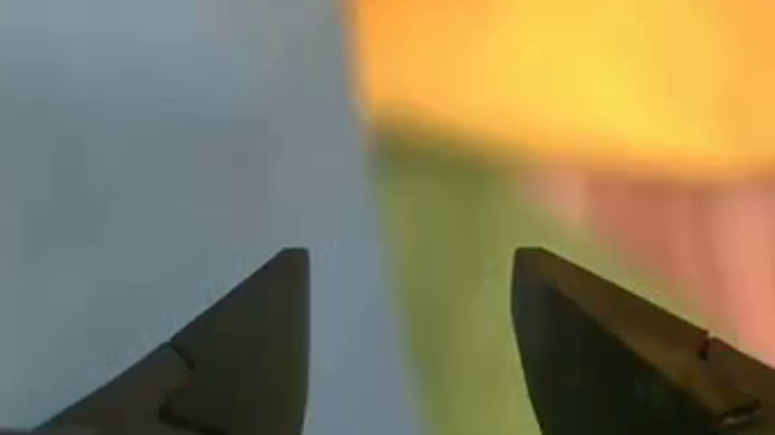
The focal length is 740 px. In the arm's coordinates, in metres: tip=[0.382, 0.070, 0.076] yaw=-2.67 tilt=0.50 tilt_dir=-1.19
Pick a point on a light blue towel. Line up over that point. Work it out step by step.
Light blue towel: pixel (19, 14)
Going straight down, the gripper lands at: (366, 263)
Error right in the image ≈ -0.094 m
Error up in the image ≈ 0.067 m
Image right, in the arm's axes = (cos(yaw), sin(yaw)) = (cos(-2.67), sin(-2.67)) = (-0.891, -0.454)
Image up, in the arm's axes = (-sin(yaw), cos(yaw)) = (0.454, -0.891)
Move = error right * image right + error up * image up = -0.094 * (-0.891, -0.454) + 0.067 * (0.454, -0.891) = (0.114, -0.017) m
Goal = tip + move = (0.382, 0.070) + (0.114, -0.017) = (0.496, 0.053) m
Length of the move = sqrt(0.114^2 + (-0.017)^2) = 0.115 m
Lined up already (within 0.02 m)? 0.115 >= 0.02, so no
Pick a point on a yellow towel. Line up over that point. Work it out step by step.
Yellow towel: pixel (590, 28)
Going straight down, the gripper lands at: (366, 263)
Error right in the image ≈ 0.061 m
Error up in the image ≈ 0.062 m
Image right, in the arm's axes = (cos(yaw), sin(yaw)) = (cos(-2.67), sin(-2.67)) = (-0.891, -0.454)
Image up, in the arm's axes = (-sin(yaw), cos(yaw)) = (0.454, -0.891)
Move = error right * image right + error up * image up = 0.061 * (-0.891, -0.454) + 0.062 * (0.454, -0.891) = (-0.026, -0.083) m
Goal = tip + move = (0.382, 0.070) + (-0.026, -0.083) = (0.356, -0.013) m
Length of the move = sqrt((-0.026)^2 + (-0.083)^2) = 0.087 m
Lined up already (within 0.02 m)? 0.087 >= 0.02, so no
